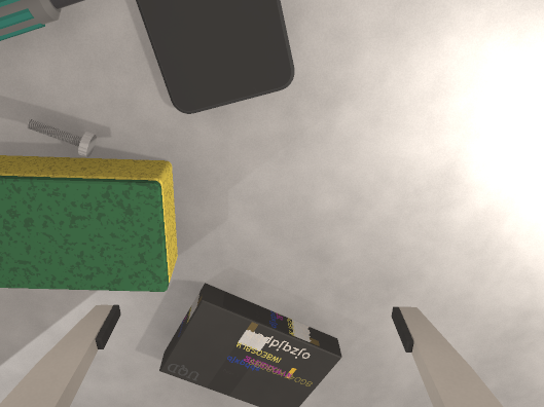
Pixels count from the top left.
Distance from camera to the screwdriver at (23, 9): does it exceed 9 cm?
yep
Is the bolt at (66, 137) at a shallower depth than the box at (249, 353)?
yep
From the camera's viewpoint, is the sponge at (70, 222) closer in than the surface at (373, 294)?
yep
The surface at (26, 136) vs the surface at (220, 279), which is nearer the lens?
surface at (26, 136)
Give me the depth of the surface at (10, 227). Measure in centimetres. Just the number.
22.1
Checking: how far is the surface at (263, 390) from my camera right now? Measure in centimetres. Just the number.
30.9
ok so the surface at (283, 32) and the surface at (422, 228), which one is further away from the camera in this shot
surface at (422, 228)
